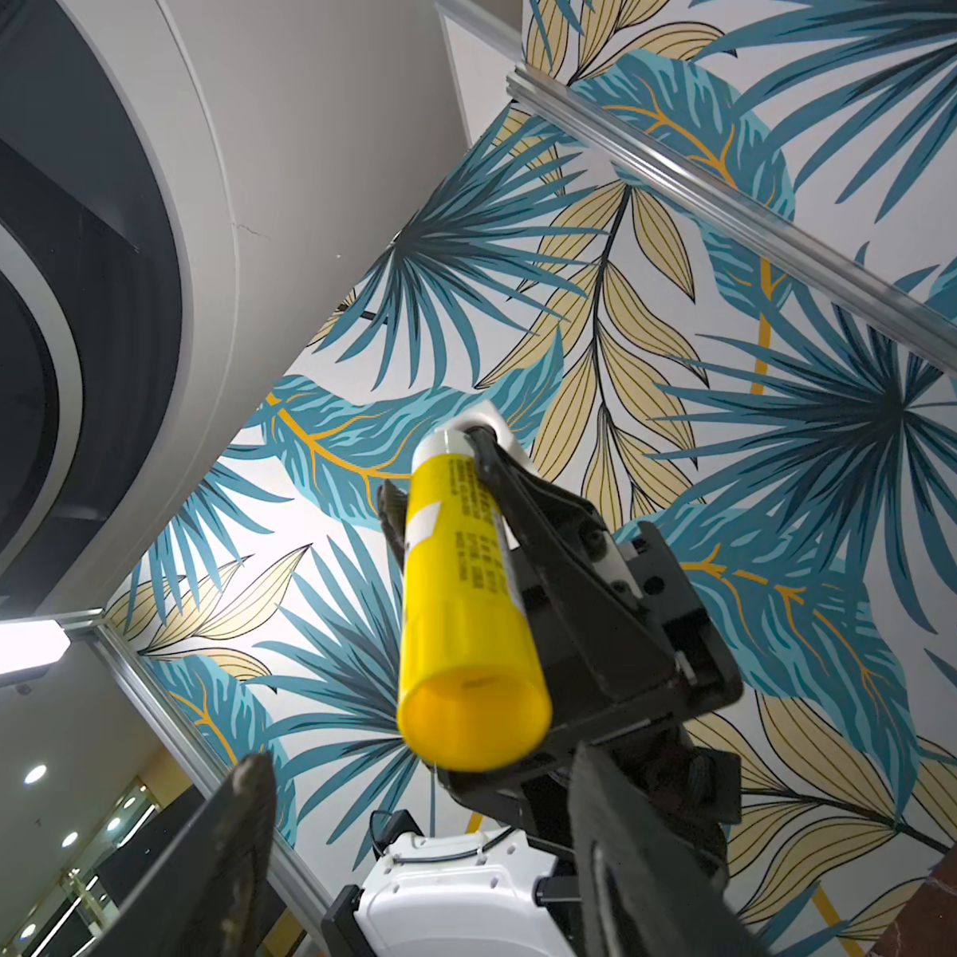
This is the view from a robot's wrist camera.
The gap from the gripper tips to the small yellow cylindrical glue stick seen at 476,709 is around 1.6 cm.
